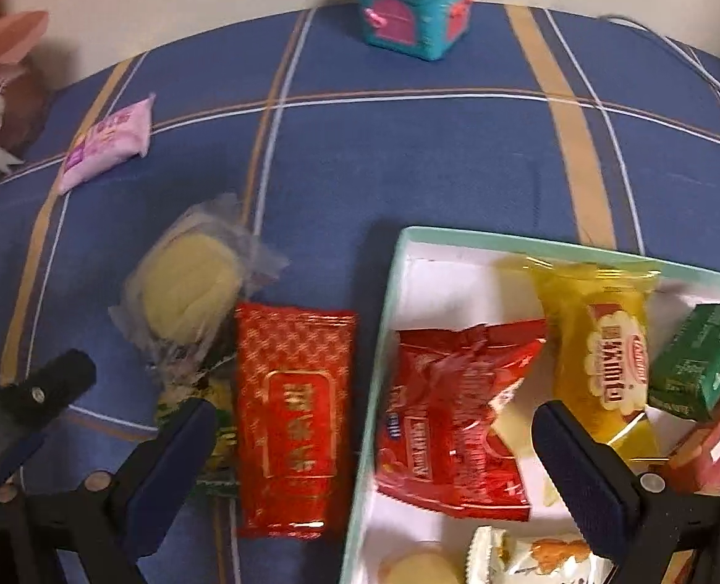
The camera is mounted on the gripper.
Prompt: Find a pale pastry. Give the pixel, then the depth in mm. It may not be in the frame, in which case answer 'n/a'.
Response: (189, 287), 171 mm

